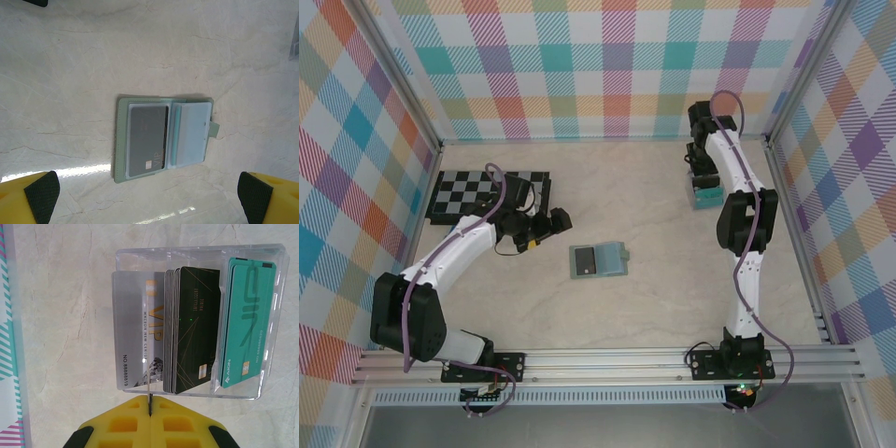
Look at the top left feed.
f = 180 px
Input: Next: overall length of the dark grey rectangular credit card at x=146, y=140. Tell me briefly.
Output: Around 9 centimetres long.
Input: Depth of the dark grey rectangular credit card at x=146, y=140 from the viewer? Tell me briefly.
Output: Close to 23 centimetres.
